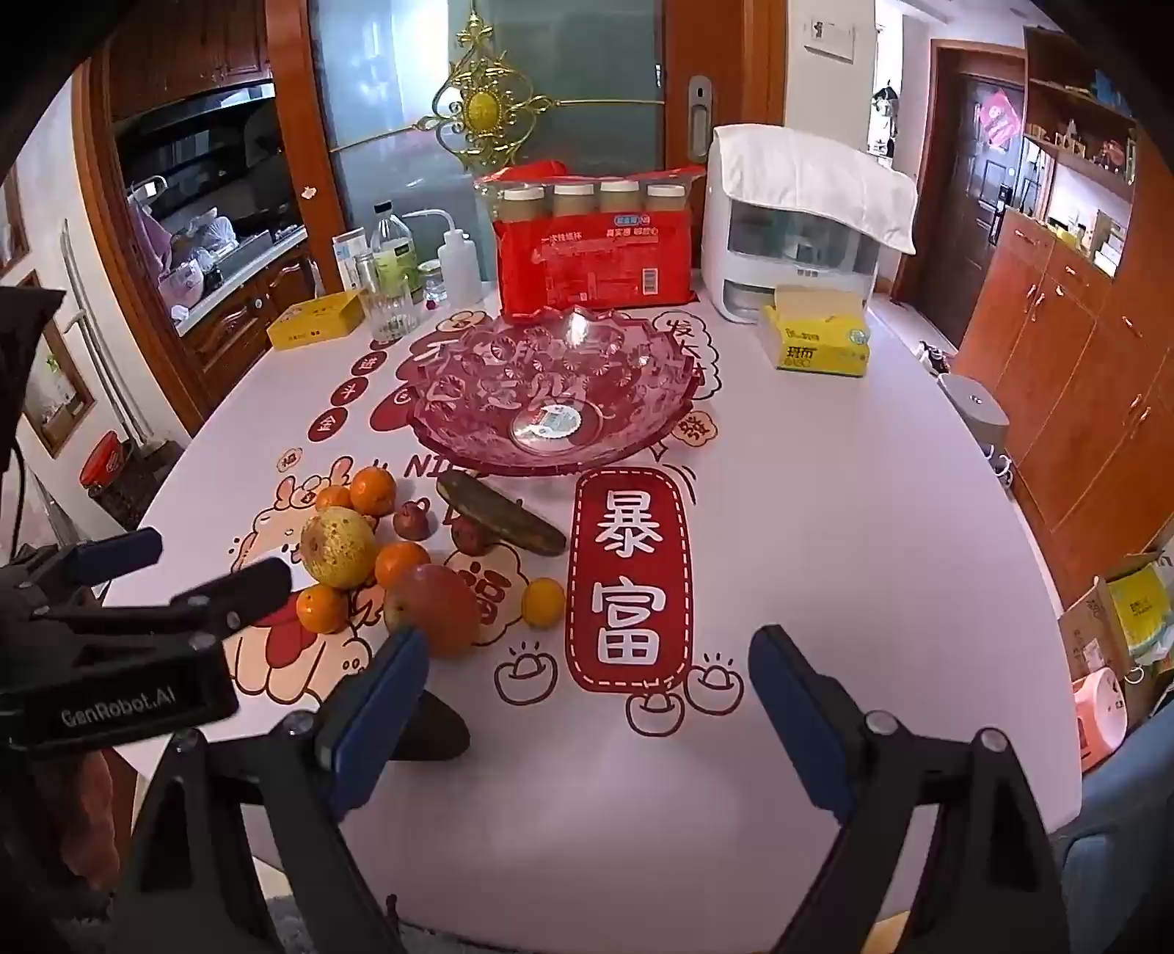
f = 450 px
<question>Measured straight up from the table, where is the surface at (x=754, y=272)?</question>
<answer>3.6 inches.</answer>
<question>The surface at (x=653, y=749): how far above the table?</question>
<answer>0.0 inches.</answer>
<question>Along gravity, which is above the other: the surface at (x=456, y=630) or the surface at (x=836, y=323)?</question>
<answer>The surface at (x=836, y=323).</answer>
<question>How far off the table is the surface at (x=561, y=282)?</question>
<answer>2.2 inches.</answer>
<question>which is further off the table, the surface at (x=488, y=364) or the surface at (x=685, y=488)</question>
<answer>The surface at (x=488, y=364).</answer>
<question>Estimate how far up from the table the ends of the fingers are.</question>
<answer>7.0 inches.</answer>
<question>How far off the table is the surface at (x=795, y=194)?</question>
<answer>8.5 inches.</answer>
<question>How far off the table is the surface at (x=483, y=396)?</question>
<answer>0.7 inches.</answer>
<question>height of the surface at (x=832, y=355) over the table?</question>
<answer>1.3 inches.</answer>
